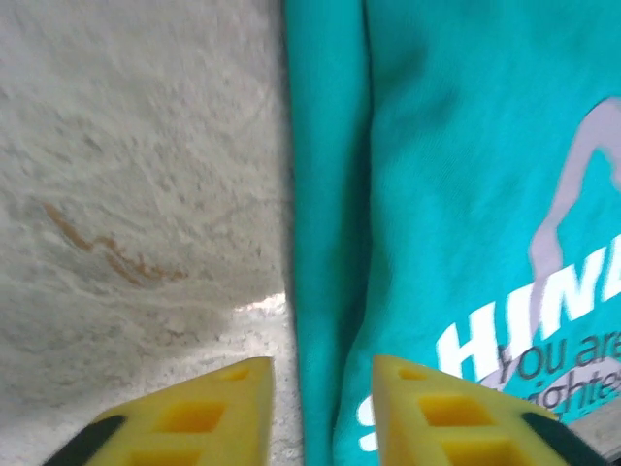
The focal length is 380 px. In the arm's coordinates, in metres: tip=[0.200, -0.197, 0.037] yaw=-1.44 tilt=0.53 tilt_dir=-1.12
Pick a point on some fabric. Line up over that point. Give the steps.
Fabric: pixel (458, 121)
Where the gripper would land: (281, 332)
Error right in the image ≈ 0.035 m
Error up in the image ≈ 0.060 m
Image right, in the arm's axes = (cos(yaw), sin(yaw)) = (cos(-1.44), sin(-1.44)) = (0.130, -0.991)
Image up, in the arm's axes = (-sin(yaw), cos(yaw)) = (0.991, 0.130)
Move = error right · image right + error up · image up = 0.035 · (0.130, -0.991) + 0.060 · (0.991, 0.130) = (0.064, -0.027) m
Goal = tip + move = (0.200, -0.197) + (0.064, -0.027) = (0.264, -0.224) m
Length of the move = √(0.064² + (-0.027)²) = 0.069 m
Lined up already (within 0.02 m)? 0.069 ≥ 0.02, so no
